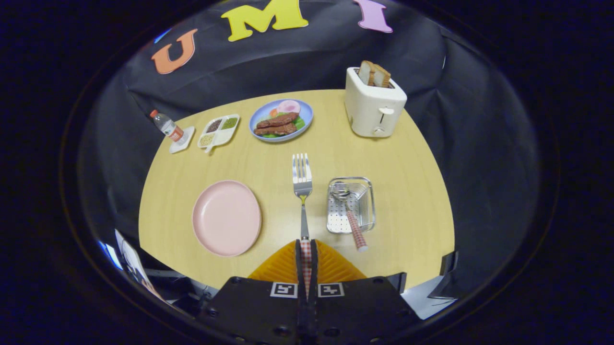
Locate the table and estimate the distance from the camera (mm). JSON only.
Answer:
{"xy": [413, 157], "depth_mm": 376}

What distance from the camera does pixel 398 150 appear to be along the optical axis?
1.282 feet

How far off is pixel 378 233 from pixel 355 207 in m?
0.09

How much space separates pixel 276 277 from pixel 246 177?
1.154 feet

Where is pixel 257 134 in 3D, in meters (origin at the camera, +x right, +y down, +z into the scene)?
(-0.159, -0.137, 0.422)

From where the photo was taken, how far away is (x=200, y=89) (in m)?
0.50

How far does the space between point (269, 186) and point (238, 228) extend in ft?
0.47

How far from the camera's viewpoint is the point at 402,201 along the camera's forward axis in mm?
323

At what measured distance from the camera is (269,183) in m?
0.37

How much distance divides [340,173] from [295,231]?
0.19m

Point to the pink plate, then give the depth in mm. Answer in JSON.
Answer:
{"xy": [226, 217], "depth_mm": 325}

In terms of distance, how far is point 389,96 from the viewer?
27.1 cm

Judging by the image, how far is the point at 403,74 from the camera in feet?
1.60

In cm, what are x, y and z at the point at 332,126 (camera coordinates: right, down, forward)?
(6.5, -17.0, 44.5)

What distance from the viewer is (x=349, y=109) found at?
1.363ft

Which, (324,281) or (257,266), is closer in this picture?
(324,281)

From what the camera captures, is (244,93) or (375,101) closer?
(375,101)

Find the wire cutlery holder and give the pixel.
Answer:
[350,204]

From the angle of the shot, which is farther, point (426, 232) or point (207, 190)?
point (207, 190)

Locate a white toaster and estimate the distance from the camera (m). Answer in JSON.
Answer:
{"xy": [373, 108], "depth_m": 0.305}

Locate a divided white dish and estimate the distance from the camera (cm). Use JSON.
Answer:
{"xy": [219, 131], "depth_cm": 45.0}

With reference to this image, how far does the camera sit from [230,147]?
1.427 ft

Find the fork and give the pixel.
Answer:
[302, 191]
